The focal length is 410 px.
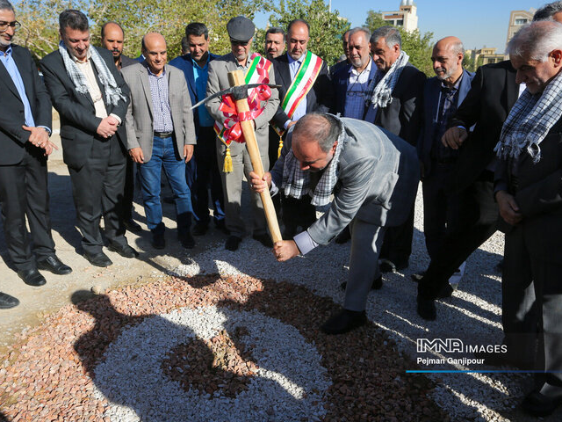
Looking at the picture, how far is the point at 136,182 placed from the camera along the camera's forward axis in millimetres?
7748

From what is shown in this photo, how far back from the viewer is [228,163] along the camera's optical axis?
4.62m

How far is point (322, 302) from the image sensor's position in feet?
12.7

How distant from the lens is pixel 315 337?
3.35 meters

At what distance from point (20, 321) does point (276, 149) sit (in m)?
3.28

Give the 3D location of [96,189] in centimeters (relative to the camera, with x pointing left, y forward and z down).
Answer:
(207, 454, -24)

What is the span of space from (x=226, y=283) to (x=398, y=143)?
2194mm

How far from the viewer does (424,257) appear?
4.90 m

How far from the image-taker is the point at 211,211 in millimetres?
6527

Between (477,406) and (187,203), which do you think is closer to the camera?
(477,406)

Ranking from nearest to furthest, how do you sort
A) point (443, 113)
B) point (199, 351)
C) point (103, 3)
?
point (199, 351) < point (443, 113) < point (103, 3)

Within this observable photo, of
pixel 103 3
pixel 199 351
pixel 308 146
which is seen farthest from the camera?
pixel 103 3

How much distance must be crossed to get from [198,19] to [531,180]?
1318cm

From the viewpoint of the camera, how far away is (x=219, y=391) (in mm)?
2785

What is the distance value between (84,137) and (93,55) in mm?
847

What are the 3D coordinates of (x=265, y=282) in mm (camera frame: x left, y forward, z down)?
(162, 4299, 753)

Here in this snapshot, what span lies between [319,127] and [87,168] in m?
2.93

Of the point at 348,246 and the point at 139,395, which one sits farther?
the point at 348,246

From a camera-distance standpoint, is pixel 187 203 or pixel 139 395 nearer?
pixel 139 395

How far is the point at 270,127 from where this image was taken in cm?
521

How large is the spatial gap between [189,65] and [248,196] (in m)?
2.45

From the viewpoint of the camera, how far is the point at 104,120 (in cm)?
422

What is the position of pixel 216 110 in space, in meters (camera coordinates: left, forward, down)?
(0.71, 4.45, -1.10)
